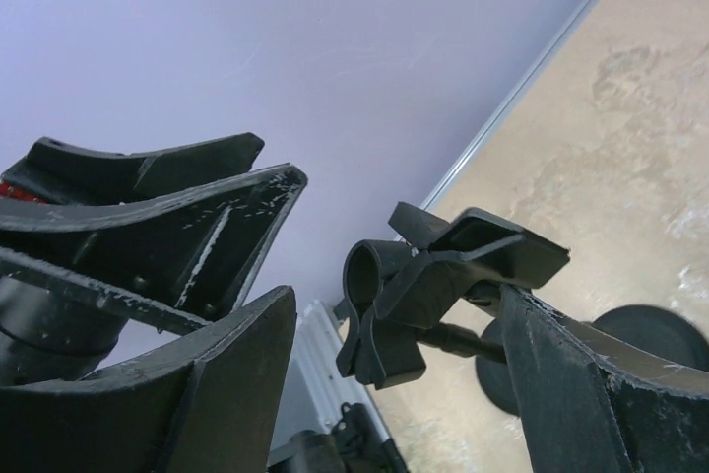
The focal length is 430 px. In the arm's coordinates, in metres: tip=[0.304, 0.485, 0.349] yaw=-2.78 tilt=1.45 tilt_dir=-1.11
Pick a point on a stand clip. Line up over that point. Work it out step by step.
Stand clip: pixel (466, 258)
Where the gripper would land: (654, 439)
Offset right in the image ≈ 0.029 m (as if seen from straight overhead; perspective puts the point's pixel left of the landing spot)
Offset up in the image ≈ 0.015 m
Image right, in the arm's axes = (cos(yaw), sin(yaw)) = (cos(-2.78), sin(-2.78)) = (-0.935, -0.354)
Image up, in the arm's axes = (-sin(yaw), cos(yaw)) = (0.354, -0.935)
Move = offset right × image right + offset up × image up = 0.029 × (-0.935, -0.354) + 0.015 × (0.354, -0.935) = (-0.022, -0.024) m
New position = tip + move = (0.304, 0.485) + (-0.022, -0.024) = (0.282, 0.461) m
Distance to move = √((-0.022)² + (-0.024)²) = 0.033 m
Lined up to begin with (within 0.02 m)? 0.033 ≥ 0.02, so no
